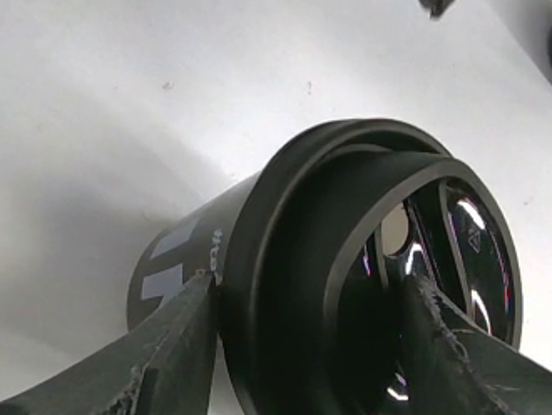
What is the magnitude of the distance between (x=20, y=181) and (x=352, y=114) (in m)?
0.142

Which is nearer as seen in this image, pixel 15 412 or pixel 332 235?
pixel 15 412

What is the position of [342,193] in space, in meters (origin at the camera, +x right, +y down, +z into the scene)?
(0.015, -0.003, 0.146)

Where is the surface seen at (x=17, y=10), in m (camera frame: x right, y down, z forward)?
(-0.085, -0.065, 0.222)

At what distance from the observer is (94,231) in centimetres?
22.6

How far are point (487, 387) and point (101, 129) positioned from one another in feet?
0.594

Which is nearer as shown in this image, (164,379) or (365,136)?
(164,379)

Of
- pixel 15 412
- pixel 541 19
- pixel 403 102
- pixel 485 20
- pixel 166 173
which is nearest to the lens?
pixel 15 412

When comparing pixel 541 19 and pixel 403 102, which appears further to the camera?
pixel 541 19

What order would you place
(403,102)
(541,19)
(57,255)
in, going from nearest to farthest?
(57,255) → (403,102) → (541,19)

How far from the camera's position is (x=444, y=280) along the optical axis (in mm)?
159

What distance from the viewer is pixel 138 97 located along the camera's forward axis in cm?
24.1

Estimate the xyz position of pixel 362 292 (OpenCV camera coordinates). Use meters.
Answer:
(0.019, 0.019, 0.142)

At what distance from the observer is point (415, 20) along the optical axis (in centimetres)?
32.3

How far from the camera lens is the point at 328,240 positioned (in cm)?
13.8

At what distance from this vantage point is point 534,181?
0.364 metres

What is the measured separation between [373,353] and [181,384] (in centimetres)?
5.2

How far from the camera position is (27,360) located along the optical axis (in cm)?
20.8

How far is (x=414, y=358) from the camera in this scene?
12.7cm

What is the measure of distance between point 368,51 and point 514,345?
0.172m

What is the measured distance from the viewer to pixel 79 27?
23.3cm

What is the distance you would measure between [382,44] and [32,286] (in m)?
0.189

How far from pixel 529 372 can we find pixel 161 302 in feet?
0.419
